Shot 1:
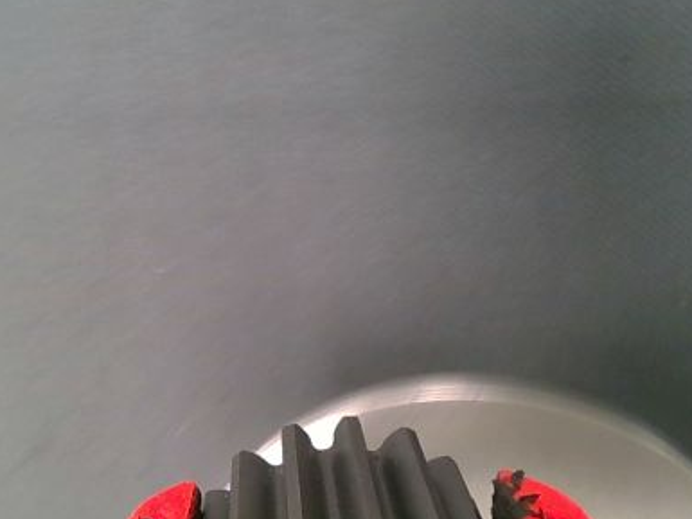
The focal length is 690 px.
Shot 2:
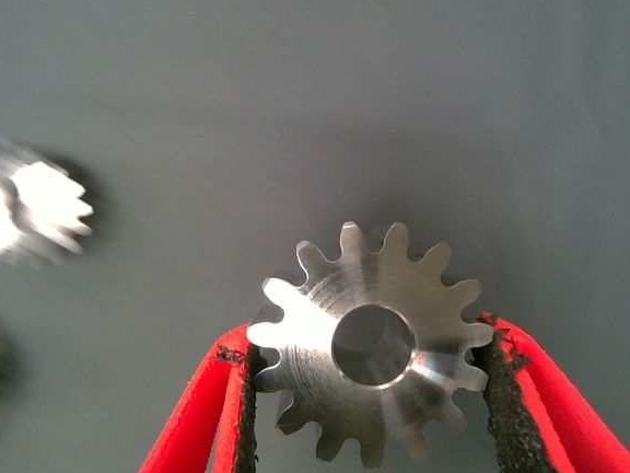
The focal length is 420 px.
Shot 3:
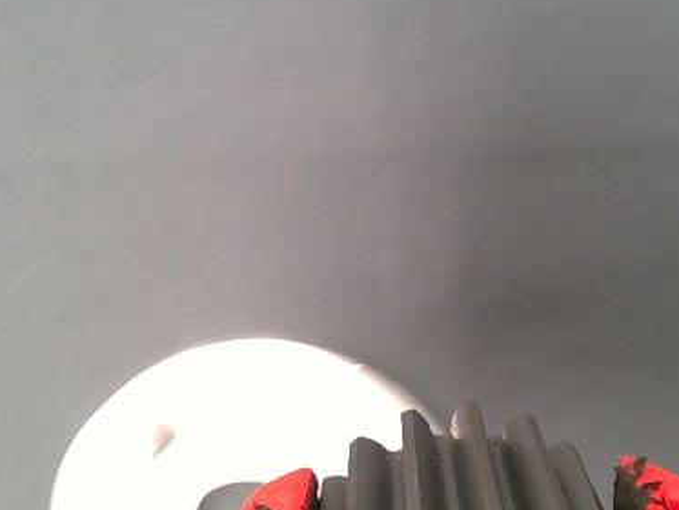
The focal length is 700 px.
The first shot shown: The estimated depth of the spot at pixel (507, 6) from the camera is 13.2 centimeters.
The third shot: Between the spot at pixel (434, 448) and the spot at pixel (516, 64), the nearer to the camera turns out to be the spot at pixel (434, 448).
